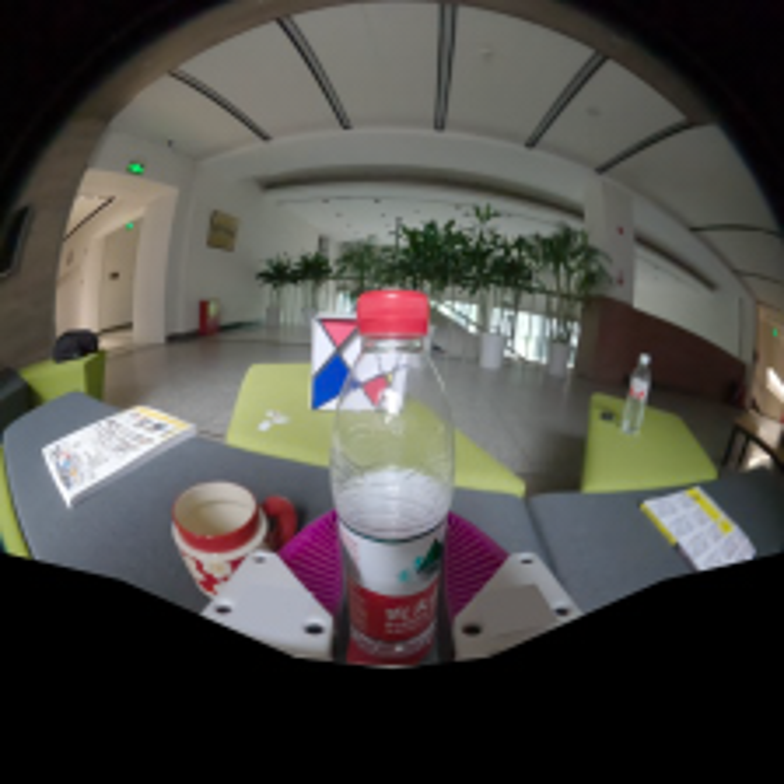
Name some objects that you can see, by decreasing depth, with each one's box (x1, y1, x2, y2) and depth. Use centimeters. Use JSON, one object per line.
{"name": "green potted plant", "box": [294, 252, 332, 322], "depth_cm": 552.7}
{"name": "green potted plant", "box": [256, 256, 298, 326], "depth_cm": 545.7}
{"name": "framed wall picture", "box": [206, 210, 238, 252], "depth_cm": 421.5}
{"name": "red fire extinguisher box", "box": [200, 301, 220, 336], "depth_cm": 416.6}
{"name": "green potted plant", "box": [458, 206, 508, 368], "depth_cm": 324.1}
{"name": "green potted plant", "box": [528, 224, 612, 378], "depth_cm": 309.6}
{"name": "colorful geometric box", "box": [312, 312, 360, 410], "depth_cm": 64.4}
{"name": "green ottoman", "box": [224, 364, 525, 497], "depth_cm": 63.8}
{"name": "red and white mug", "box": [172, 483, 298, 598], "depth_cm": 20.3}

